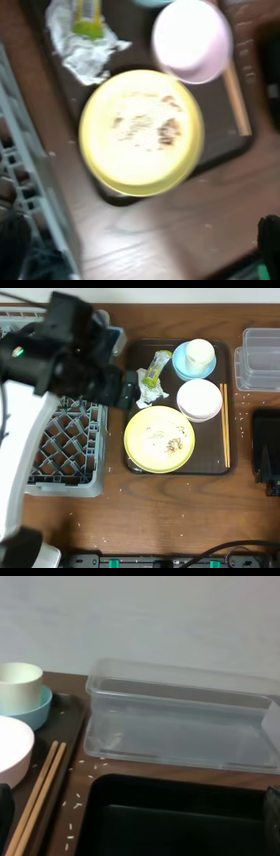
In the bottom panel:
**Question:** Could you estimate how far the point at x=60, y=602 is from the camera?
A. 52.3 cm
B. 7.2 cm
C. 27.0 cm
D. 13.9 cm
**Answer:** A

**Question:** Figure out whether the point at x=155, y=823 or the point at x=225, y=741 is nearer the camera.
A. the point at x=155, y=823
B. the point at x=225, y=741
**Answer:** A

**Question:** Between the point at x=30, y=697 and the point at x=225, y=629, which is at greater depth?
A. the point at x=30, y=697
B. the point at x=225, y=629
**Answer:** B

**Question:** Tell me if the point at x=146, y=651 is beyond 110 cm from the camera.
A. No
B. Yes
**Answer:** A

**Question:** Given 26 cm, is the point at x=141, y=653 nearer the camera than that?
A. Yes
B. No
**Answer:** B

